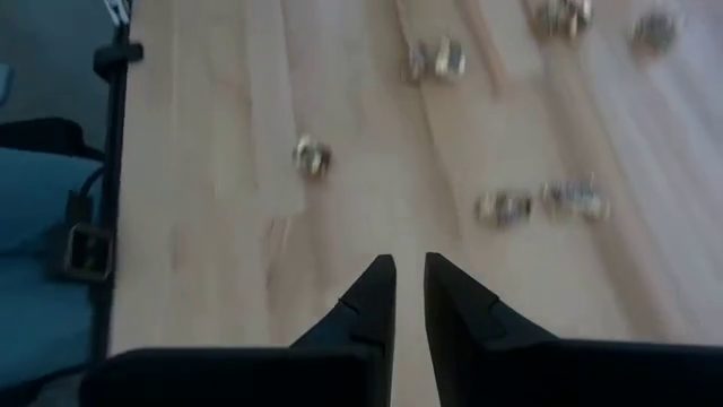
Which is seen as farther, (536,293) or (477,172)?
(477,172)

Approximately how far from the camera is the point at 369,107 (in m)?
0.391

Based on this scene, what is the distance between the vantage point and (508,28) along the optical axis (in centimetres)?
41.0

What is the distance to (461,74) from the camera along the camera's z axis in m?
0.395

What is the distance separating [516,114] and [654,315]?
215 mm

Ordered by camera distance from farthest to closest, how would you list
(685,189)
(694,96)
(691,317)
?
(694,96), (685,189), (691,317)

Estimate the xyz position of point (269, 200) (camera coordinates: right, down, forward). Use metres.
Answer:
(-0.095, -0.005, 0.365)

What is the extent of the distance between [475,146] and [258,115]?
0.762ft

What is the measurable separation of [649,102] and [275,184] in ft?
1.262

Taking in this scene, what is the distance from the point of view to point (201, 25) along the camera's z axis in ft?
1.490

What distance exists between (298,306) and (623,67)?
40.9 cm

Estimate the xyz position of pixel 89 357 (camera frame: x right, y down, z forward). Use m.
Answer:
(-0.248, 0.137, 0.327)

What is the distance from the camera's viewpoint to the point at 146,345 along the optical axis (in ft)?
1.075

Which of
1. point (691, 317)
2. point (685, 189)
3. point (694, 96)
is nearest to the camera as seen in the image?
point (691, 317)

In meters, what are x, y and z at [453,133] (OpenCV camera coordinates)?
(0.090, -0.073, 0.372)

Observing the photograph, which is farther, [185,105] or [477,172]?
[185,105]

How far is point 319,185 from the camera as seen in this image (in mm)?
366

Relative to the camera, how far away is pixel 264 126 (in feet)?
1.297

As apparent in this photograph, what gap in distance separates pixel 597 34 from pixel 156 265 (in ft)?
1.704

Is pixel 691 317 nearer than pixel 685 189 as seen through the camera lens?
Yes

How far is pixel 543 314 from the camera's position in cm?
30.7

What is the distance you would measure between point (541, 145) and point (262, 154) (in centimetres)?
28.2

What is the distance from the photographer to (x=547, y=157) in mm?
354
